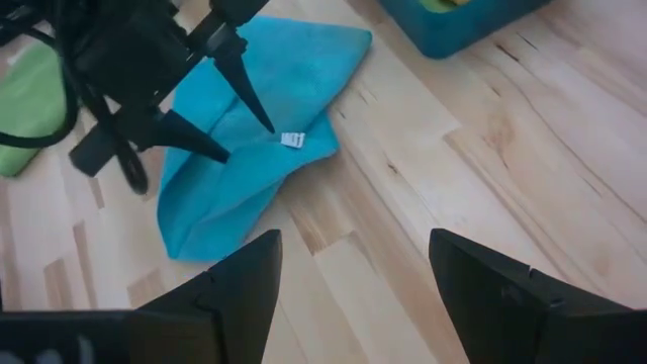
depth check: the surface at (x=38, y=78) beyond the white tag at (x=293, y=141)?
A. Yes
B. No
A
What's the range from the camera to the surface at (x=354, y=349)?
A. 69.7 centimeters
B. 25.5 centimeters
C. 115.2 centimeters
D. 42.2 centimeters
B
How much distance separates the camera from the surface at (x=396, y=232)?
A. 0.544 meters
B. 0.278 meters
B
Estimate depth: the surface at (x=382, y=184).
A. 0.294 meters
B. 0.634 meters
A
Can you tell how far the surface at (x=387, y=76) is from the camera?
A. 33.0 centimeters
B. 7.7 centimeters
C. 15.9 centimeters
A
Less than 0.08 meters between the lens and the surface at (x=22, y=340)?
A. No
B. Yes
B
